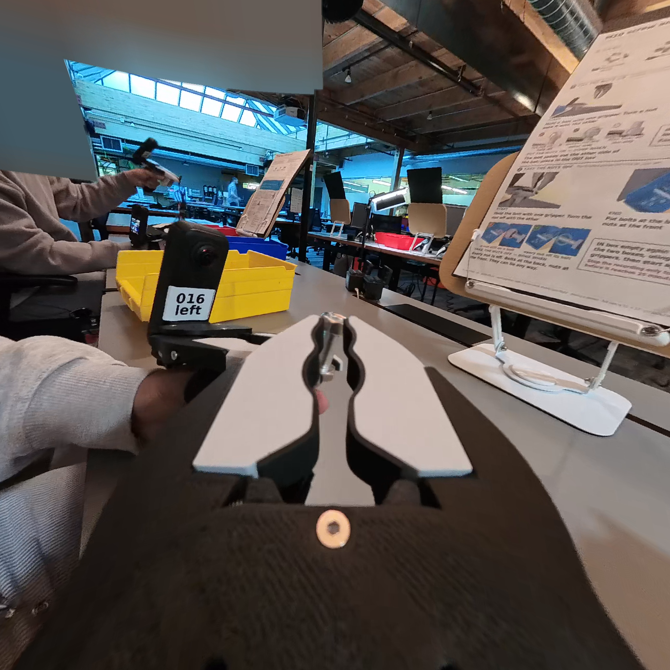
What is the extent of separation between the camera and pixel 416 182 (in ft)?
6.553

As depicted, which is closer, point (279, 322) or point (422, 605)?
point (422, 605)

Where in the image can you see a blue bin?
[261, 246]

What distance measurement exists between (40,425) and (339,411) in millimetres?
260

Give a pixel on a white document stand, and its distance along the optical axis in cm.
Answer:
(536, 391), 41.9 cm

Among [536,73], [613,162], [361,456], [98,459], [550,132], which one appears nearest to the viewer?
[361,456]

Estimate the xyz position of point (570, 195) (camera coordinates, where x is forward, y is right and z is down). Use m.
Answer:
(0.365, 0.305, -0.181)

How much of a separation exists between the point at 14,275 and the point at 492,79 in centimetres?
420.5

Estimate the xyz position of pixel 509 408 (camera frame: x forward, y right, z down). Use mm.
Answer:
(378, 235, 99)

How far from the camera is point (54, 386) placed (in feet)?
0.708

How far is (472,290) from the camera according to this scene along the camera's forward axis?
414 millimetres

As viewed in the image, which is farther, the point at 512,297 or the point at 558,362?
the point at 558,362

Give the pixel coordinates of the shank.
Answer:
(328, 348)

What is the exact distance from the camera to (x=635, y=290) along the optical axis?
0.300m

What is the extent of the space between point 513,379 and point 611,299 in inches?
6.86

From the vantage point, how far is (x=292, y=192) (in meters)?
3.932

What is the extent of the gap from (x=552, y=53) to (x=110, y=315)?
513.2 cm

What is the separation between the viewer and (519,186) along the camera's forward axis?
1.353ft

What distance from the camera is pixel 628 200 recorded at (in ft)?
1.061

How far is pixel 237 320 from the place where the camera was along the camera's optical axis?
1.833 ft
